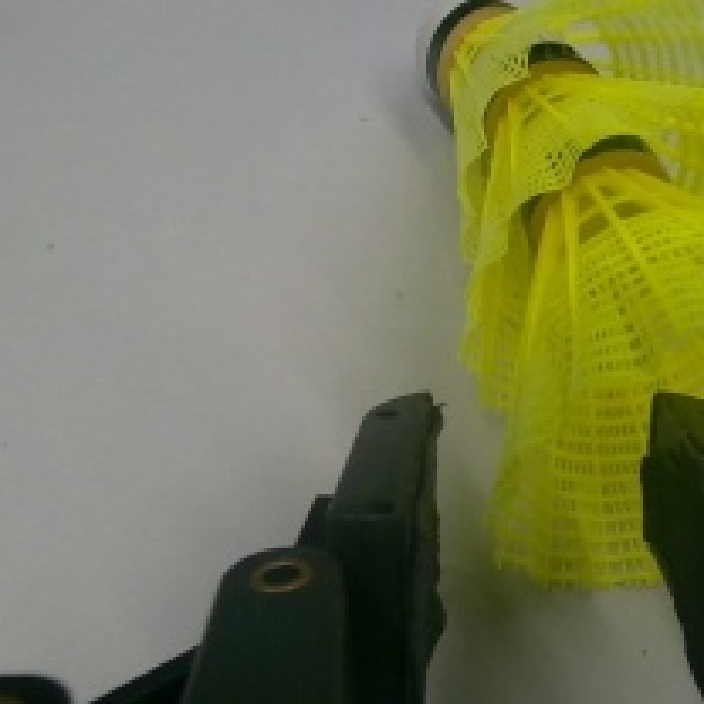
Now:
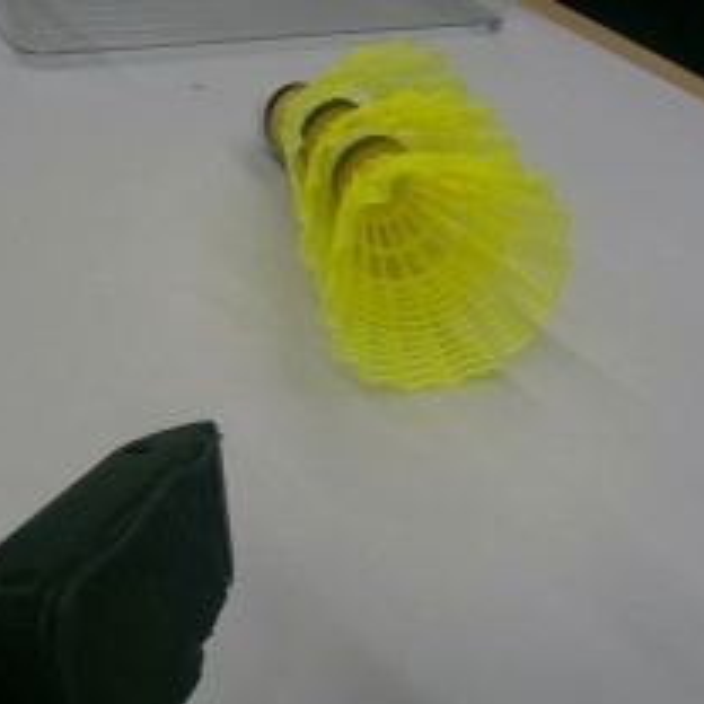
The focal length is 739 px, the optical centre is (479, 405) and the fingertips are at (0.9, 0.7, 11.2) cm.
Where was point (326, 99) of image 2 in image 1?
[536, 42]
